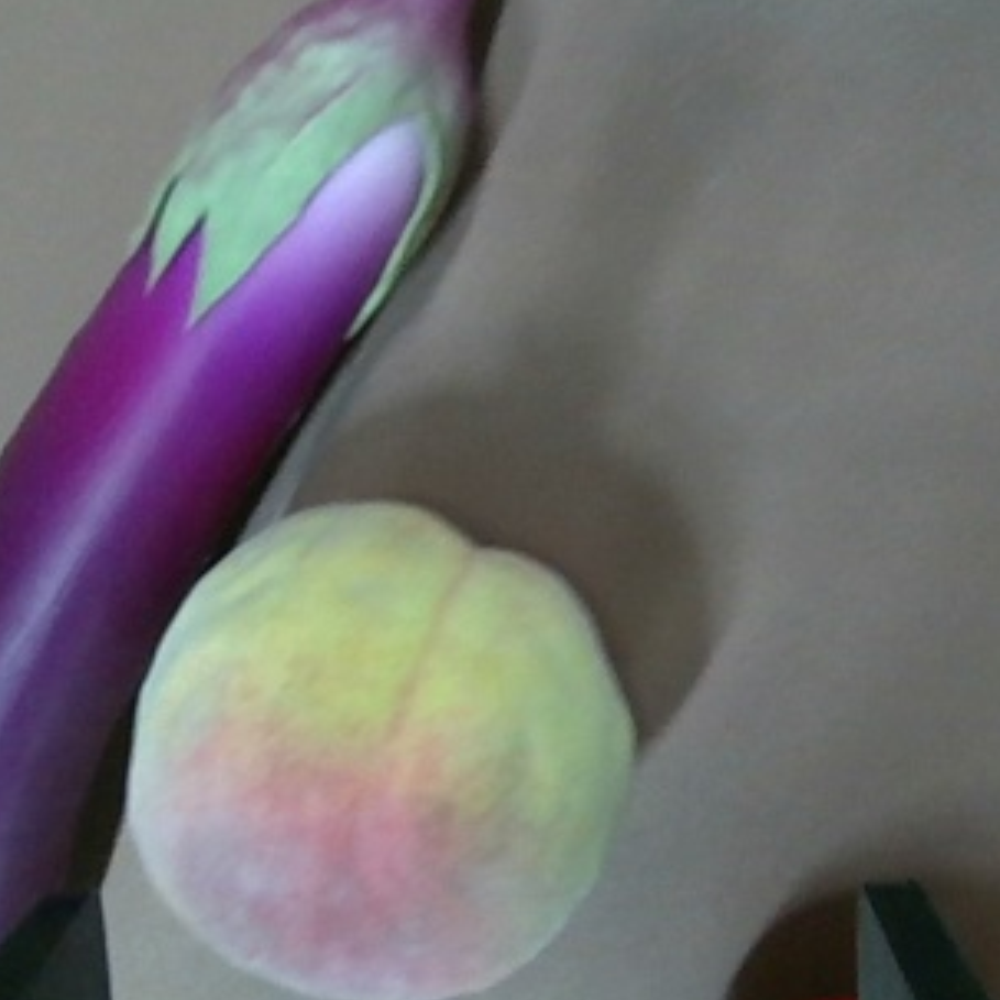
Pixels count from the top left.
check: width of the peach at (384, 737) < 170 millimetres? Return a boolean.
True
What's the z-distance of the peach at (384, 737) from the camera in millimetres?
About 177 millimetres
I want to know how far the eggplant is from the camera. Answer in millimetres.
About 183 millimetres
